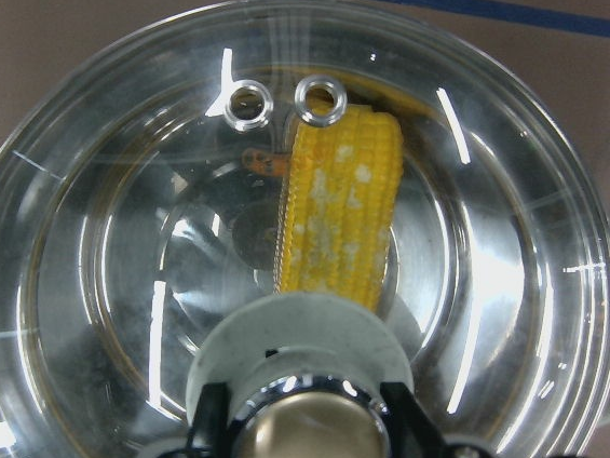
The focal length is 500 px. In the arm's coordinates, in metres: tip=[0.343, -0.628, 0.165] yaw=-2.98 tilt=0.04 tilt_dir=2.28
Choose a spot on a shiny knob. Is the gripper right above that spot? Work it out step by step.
Shiny knob: at (308, 444)
Going straight down, the gripper lands at: (303, 409)
Offset right in the picture ≈ -0.001 m
Offset up in the picture ≈ 0.006 m, ignoring height (the point only appears below the landing spot because of the viewpoint)
Picture right, in the arm's axes = (cos(yaw), sin(yaw)) = (cos(-2.98), sin(-2.98)) = (-0.987, -0.161)
Picture up, in the arm's axes = (-sin(yaw), cos(yaw)) = (0.161, -0.987)
Move = offset right × picture right + offset up × picture up = -0.001 × (-0.987, -0.161) + 0.006 × (0.161, -0.987) = (0.002, -0.006) m
New position = tip + move = (0.343, -0.628) + (0.002, -0.006) = (0.345, -0.634) m
Length of the move = √(0.002² + (-0.006)²) = 0.006 m
Lined up (within 0.02 m)? 0.006 < 0.02, so yes
